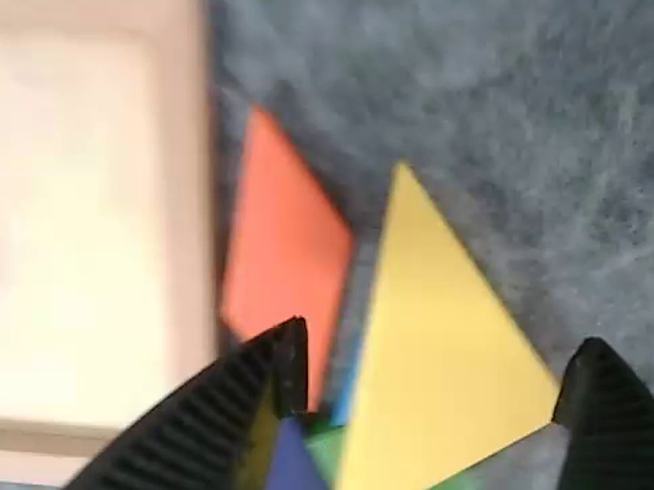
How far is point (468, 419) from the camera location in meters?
0.141

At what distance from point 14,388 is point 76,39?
9.1 cm

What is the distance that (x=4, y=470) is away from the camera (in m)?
0.167

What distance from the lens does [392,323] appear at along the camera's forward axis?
0.134 metres

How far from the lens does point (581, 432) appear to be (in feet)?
0.305

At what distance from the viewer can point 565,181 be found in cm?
13.5

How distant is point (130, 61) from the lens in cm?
13.3

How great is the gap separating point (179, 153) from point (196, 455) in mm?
65

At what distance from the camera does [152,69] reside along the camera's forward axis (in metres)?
0.133

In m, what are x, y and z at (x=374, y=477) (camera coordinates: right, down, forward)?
(0.012, 0.056, 0.148)

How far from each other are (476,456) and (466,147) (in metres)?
0.073

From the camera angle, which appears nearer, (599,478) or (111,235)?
(599,478)

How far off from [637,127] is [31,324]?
151mm

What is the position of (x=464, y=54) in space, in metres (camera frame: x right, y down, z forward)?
(0.029, -0.040, 0.128)

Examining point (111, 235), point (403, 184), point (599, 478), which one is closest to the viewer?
point (599, 478)

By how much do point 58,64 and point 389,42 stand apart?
0.236ft

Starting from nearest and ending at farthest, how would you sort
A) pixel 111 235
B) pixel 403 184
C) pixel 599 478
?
1. pixel 599 478
2. pixel 403 184
3. pixel 111 235

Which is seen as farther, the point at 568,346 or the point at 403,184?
the point at 568,346

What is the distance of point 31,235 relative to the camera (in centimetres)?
14.8

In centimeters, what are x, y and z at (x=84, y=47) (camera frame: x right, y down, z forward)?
(-5.2, -4.2, 13.3)

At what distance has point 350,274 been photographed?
0.483 feet

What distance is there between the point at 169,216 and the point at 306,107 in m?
0.038

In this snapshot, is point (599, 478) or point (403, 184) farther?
point (403, 184)
